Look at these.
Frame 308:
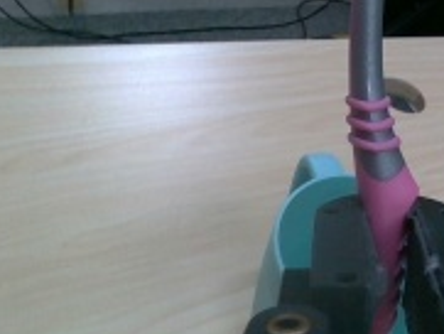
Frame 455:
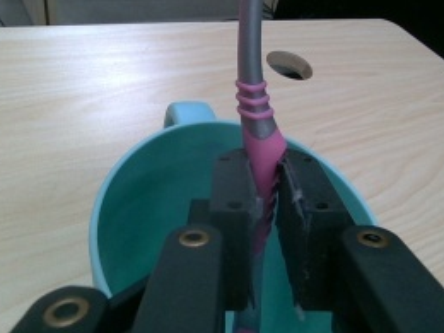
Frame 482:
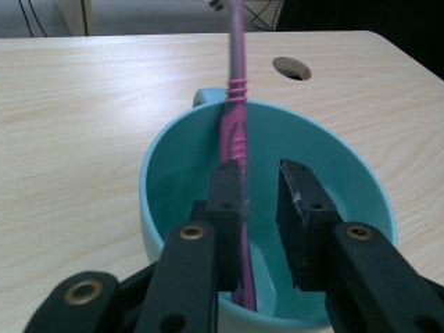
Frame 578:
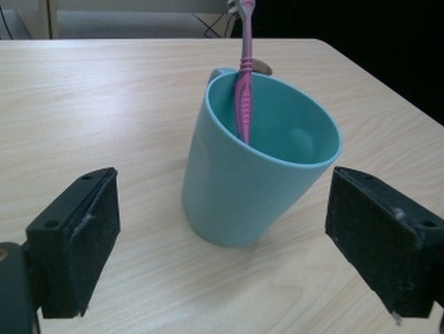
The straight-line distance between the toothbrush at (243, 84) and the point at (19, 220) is 17.4 cm.
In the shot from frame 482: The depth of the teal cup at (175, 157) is 12.0 cm.
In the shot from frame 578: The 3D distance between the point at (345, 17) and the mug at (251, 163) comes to 113.5 cm.
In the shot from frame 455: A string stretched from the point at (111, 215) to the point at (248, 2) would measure 7.1 cm.
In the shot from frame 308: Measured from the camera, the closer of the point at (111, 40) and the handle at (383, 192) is the handle at (383, 192).
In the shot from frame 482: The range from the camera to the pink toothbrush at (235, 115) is 10.6 cm.
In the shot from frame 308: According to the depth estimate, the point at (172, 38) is 163.5 cm from the camera.
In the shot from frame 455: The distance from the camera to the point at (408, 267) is 6.3 cm.
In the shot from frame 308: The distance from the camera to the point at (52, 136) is 36.7 cm.
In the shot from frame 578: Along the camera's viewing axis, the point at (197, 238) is 22.5 cm out.
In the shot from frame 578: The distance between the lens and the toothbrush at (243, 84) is 20.3 cm.
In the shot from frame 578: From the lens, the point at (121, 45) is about 37.7 cm away.
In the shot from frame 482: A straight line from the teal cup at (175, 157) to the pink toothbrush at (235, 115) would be 3.0 cm long.
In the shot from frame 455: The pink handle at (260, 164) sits 10.0 cm from the camera.
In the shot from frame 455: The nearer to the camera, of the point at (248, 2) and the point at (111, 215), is the point at (248, 2).
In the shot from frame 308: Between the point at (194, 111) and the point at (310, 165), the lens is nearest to the point at (310, 165).
